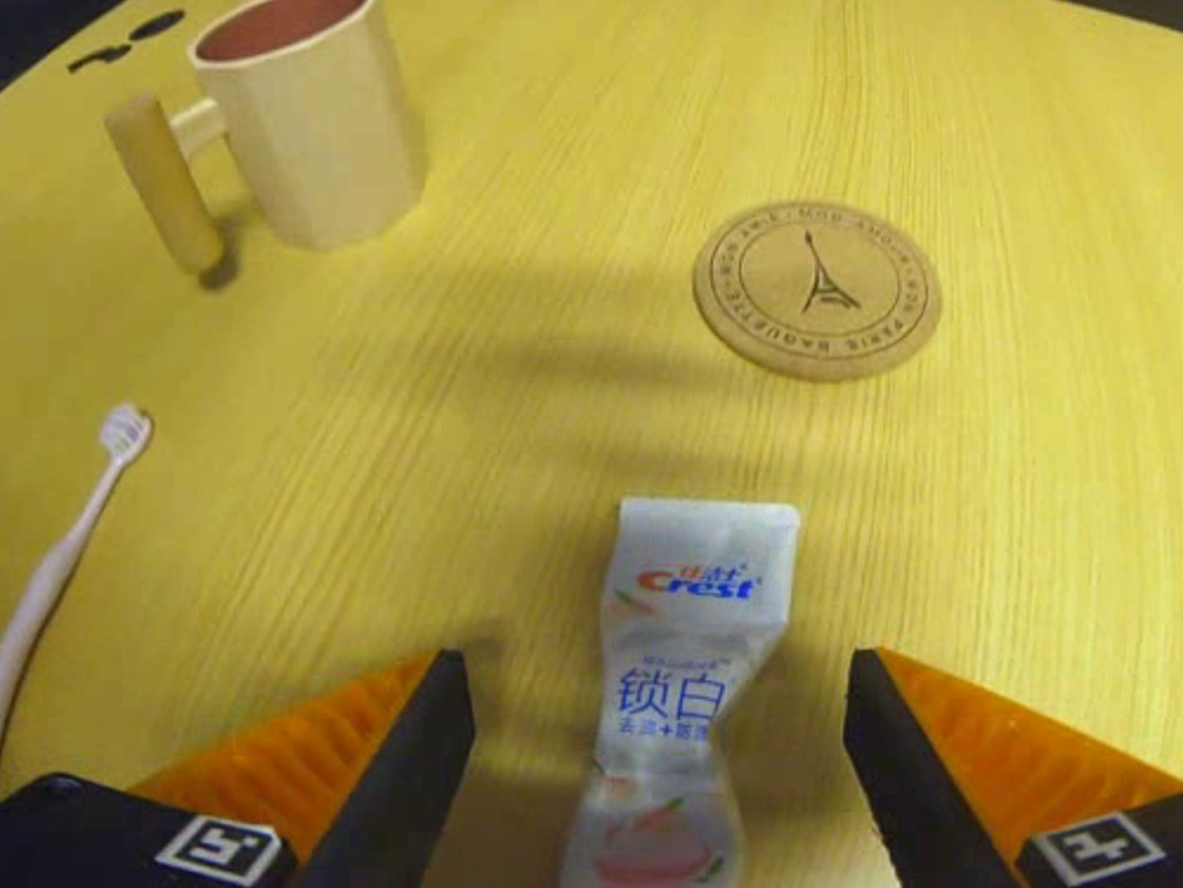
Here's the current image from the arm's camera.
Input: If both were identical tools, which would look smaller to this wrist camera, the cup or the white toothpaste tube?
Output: the cup
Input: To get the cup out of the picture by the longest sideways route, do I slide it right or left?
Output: right
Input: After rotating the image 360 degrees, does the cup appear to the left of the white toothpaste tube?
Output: yes
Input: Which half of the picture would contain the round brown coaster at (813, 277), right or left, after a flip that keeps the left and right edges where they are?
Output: right
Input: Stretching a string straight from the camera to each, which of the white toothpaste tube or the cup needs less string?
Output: the white toothpaste tube
